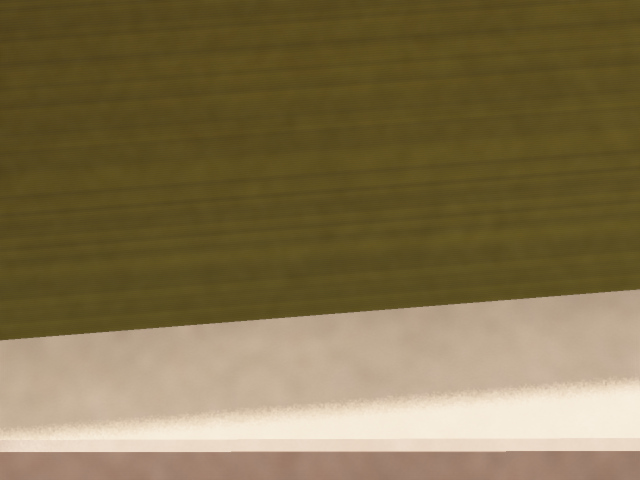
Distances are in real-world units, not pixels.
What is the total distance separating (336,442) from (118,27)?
116 mm

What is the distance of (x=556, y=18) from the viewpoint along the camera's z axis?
0.243 m

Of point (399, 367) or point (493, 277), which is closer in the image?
point (399, 367)

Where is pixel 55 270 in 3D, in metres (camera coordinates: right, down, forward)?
(-0.073, 0.008, 0.261)

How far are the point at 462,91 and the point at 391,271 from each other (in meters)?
0.054

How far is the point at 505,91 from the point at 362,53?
0.130ft

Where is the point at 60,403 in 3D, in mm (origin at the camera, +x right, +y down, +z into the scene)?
(-64, 40, 234)

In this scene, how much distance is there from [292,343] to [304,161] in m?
0.049

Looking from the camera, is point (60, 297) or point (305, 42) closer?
point (305, 42)

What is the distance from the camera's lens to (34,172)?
0.250 m

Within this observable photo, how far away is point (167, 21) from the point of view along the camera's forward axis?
0.238 metres

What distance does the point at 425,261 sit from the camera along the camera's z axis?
0.267 meters

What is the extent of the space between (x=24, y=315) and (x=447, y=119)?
0.424 ft

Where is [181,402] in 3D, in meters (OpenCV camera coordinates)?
(-0.034, 0.040, 0.231)

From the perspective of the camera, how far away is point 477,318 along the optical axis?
0.263 metres

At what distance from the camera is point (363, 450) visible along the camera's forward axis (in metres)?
0.211

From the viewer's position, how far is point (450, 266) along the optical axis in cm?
26.8

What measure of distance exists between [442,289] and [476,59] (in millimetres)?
66

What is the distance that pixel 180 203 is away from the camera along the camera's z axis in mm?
256

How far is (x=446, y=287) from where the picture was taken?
0.270m
